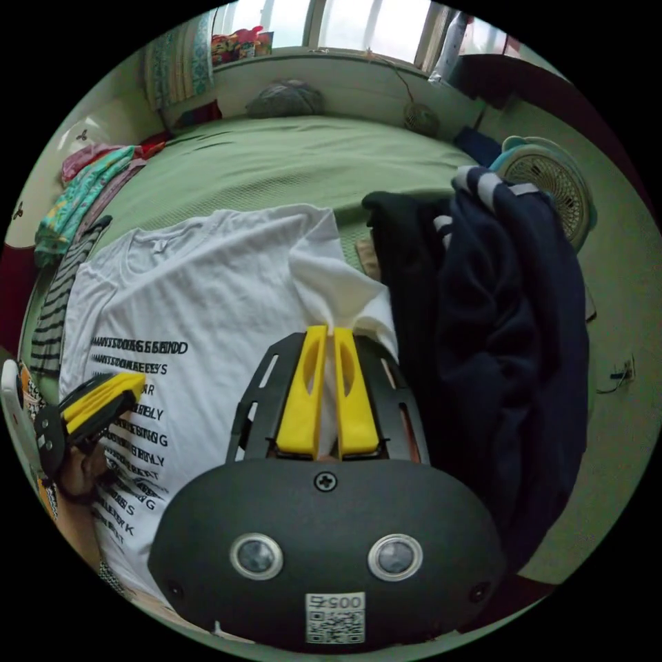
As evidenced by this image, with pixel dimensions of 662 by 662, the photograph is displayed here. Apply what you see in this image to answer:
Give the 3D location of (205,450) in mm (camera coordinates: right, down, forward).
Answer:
(-124, 112, 144)

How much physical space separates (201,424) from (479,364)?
224mm

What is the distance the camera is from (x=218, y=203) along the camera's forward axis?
0.261 m

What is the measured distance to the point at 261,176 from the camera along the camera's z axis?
0.952 ft

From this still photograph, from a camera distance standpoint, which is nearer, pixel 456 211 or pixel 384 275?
pixel 456 211

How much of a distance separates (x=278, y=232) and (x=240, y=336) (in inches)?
5.36

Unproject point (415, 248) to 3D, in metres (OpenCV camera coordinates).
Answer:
(0.059, -0.062, 0.124)

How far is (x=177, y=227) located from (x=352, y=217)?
11.42 inches

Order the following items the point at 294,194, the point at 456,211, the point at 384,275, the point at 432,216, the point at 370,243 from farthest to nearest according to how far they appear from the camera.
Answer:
the point at 294,194 → the point at 370,243 → the point at 384,275 → the point at 432,216 → the point at 456,211

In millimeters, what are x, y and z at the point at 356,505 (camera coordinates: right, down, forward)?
(6, 45, 39)

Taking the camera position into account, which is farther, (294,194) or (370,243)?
(294,194)

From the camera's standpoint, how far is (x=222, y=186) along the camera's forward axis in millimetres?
276

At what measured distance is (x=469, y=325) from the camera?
0.075 metres

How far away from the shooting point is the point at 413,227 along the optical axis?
5.10 inches

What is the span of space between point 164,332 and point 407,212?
0.287 metres

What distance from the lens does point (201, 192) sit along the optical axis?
26.8 cm

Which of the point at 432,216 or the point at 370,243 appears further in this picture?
the point at 370,243

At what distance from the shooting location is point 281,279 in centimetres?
21.1

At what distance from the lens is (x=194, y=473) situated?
134mm

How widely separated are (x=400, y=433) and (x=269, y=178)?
0.431m

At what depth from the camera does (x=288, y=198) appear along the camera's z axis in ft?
0.896

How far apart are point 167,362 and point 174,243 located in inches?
7.64

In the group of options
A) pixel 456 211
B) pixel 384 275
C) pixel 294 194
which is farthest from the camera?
pixel 294 194
